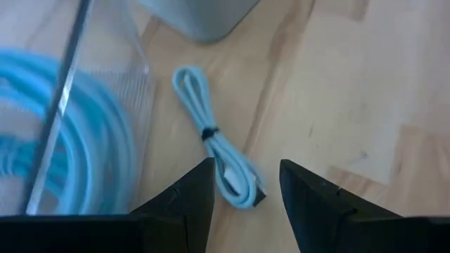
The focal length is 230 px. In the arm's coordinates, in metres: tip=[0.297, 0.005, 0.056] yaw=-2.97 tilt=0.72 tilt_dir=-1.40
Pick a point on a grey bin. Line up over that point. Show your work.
Grey bin: pixel (205, 18)
Going straight down, the gripper lands at: (243, 180)
Gap right in the picture ~ -0.026 m
Gap up in the picture ~ 0.118 m
Picture right, in the arm's axes = (cos(yaw), sin(yaw)) = (cos(-2.97), sin(-2.97)) = (-0.985, -0.171)
Picture up, in the arm's axes = (-sin(yaw), cos(yaw)) = (0.171, -0.985)
Move = gap right * picture right + gap up * picture up = -0.026 * (-0.985, -0.171) + 0.118 * (0.171, -0.985) = (0.046, -0.112) m
New position = tip + move = (0.297, 0.005) + (0.046, -0.112) = (0.343, -0.107) m
Distance to move = sqrt(0.046**2 + (-0.112)**2) = 0.121 m
Already lined up (within 0.02 m)? 0.121 >= 0.02, so no
